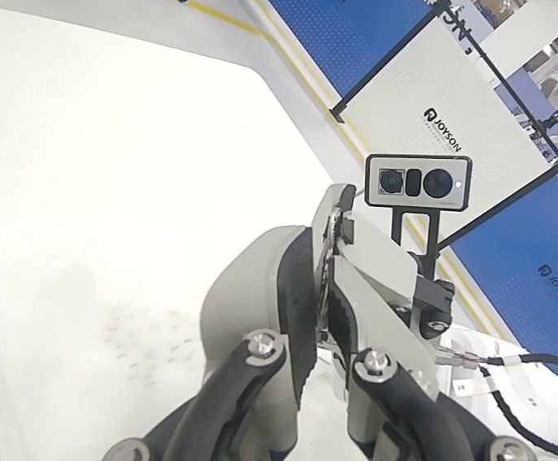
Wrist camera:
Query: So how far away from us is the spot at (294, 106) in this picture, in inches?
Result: Close to 111.7 inches.
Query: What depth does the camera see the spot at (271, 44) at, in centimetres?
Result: Estimated at 325.8 centimetres.
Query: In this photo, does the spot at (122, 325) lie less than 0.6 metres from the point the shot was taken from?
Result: yes
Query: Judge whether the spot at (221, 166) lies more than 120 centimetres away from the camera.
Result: no
